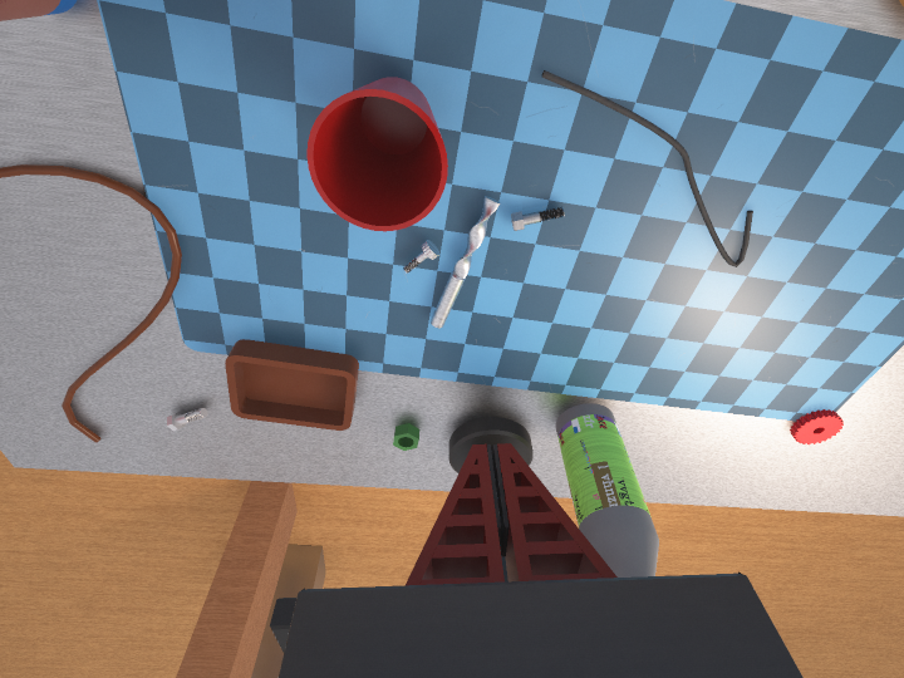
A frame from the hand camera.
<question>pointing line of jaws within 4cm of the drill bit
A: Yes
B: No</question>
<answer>B</answer>
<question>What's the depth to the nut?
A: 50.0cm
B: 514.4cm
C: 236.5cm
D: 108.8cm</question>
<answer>A</answer>
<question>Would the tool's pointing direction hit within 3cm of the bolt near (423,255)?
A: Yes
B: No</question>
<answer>B</answer>
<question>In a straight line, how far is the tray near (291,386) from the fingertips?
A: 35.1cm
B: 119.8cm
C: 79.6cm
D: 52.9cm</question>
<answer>A</answer>
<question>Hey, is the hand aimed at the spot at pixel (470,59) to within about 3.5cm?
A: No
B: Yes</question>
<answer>A</answer>
